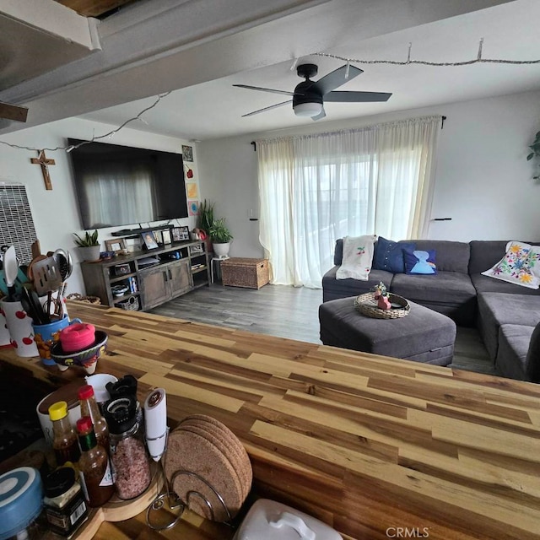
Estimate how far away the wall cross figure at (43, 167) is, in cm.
289.1
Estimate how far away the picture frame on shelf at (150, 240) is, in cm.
390.0
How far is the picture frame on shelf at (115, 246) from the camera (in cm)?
363.1
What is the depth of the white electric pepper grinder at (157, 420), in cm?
56.8
